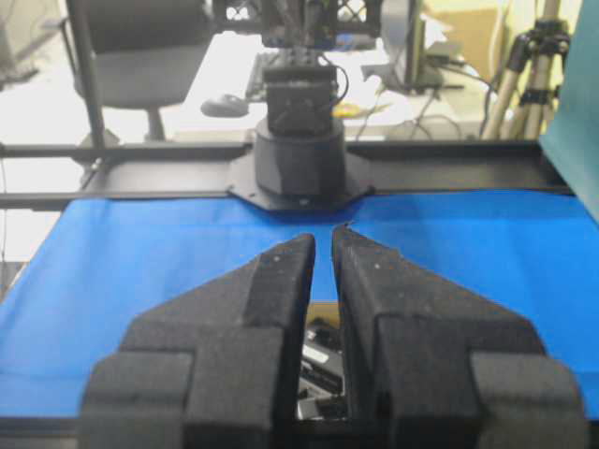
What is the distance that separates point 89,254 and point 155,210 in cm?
12.0

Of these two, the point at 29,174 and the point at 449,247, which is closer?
the point at 449,247

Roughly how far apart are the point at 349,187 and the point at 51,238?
15.17 inches

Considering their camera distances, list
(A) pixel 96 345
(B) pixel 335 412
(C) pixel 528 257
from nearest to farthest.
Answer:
(B) pixel 335 412, (A) pixel 96 345, (C) pixel 528 257

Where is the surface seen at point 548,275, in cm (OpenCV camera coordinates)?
(27.6, 4.6, 66.4)

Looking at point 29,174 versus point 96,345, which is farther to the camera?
point 29,174

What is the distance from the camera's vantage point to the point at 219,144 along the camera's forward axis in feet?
3.12

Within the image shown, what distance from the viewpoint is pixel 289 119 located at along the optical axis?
73.6cm

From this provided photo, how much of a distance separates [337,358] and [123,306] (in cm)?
25.9

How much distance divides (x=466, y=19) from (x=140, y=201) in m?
1.82

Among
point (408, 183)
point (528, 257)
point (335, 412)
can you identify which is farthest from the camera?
point (408, 183)

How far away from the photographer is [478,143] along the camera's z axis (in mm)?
942

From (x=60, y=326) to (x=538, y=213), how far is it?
0.58m

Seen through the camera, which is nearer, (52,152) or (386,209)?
(386,209)

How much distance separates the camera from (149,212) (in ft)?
2.63

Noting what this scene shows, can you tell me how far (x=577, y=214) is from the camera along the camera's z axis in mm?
776

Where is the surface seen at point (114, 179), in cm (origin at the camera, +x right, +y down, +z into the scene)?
(-26.4, -7.9, 88.7)

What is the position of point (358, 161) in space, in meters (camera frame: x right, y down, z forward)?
(0.091, -0.104, 0.878)

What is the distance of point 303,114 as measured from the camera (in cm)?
73.2

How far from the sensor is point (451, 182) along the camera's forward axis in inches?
33.80

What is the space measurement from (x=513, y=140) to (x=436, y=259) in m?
0.36

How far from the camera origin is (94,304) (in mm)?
632

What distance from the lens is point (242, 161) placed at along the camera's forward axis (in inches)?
34.95
